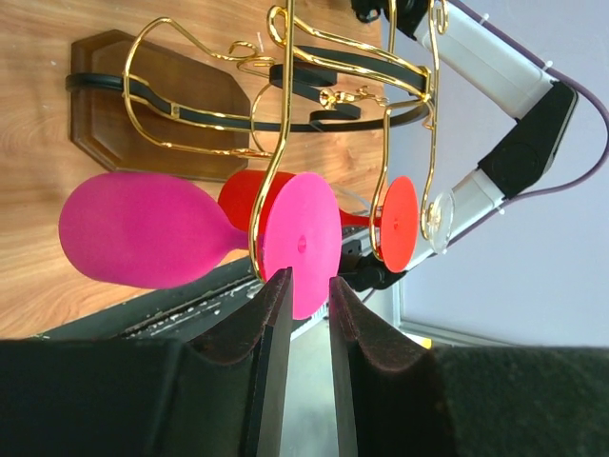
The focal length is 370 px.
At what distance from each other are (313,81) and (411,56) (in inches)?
26.79

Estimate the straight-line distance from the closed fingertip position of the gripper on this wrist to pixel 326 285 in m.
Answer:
0.06

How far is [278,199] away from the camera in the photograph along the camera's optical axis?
174 mm

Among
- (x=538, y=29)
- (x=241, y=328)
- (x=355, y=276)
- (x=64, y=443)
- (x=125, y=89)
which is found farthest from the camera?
(x=538, y=29)

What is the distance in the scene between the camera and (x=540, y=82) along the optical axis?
416 millimetres

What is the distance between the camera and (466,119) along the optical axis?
0.79 metres

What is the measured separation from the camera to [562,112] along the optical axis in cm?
40.2

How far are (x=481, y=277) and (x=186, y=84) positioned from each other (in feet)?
2.41

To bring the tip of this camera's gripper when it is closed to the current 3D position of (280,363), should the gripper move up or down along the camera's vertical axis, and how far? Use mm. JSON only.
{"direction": "down", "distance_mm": 21}

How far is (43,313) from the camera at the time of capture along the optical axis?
33.7cm

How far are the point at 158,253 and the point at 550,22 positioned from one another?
80.3cm

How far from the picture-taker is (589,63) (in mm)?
652

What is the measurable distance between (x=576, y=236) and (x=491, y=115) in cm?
29.2

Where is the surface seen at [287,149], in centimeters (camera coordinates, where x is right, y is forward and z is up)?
(-3.5, 58.5, 13.0)

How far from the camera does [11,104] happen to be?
30.7 centimetres

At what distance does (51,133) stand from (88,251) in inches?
6.59

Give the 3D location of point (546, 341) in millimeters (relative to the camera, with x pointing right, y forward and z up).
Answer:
(512, 795, -237)

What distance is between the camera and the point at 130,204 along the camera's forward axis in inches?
8.51

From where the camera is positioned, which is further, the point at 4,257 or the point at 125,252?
the point at 4,257

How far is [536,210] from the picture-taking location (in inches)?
29.64

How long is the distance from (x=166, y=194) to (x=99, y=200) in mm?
48

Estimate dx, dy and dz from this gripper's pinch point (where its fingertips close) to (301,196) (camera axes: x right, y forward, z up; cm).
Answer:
(-0.4, 3.5, 3.6)

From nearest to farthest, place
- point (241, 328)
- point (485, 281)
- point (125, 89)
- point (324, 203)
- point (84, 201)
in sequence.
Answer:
point (241, 328), point (324, 203), point (84, 201), point (125, 89), point (485, 281)

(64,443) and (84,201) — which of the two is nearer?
(64,443)

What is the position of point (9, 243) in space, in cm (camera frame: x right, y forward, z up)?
(-25.6, 31.3, -1.0)

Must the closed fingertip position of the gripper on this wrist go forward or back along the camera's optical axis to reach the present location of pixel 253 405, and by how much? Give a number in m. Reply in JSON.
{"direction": "back", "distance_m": 0.083}
